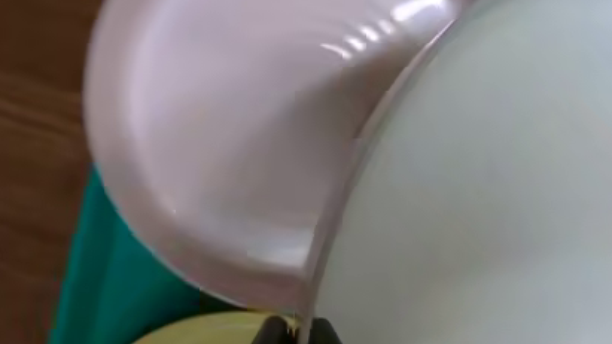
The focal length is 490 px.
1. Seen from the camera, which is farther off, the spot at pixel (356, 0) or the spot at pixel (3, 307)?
the spot at pixel (3, 307)
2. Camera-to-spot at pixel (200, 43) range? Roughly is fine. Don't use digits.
twenty-two centimetres
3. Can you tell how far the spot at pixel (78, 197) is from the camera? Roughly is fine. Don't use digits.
twenty-four centimetres
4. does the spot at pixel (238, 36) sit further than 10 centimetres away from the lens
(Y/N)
Y
